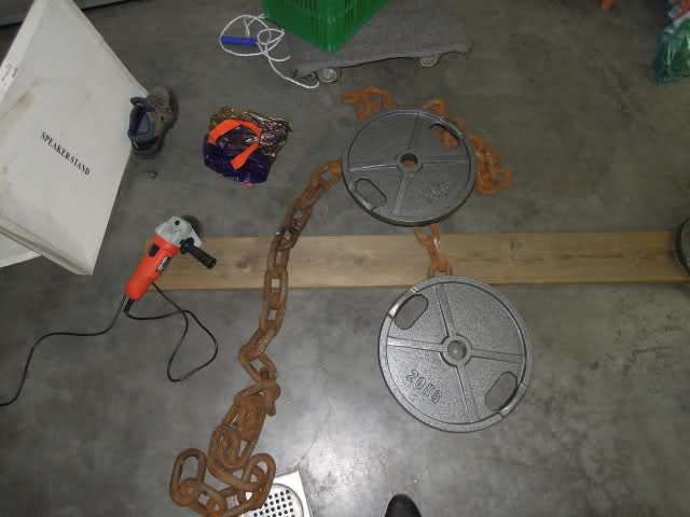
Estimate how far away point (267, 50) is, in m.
1.899
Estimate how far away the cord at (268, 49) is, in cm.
191.9
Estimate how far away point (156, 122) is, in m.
1.695
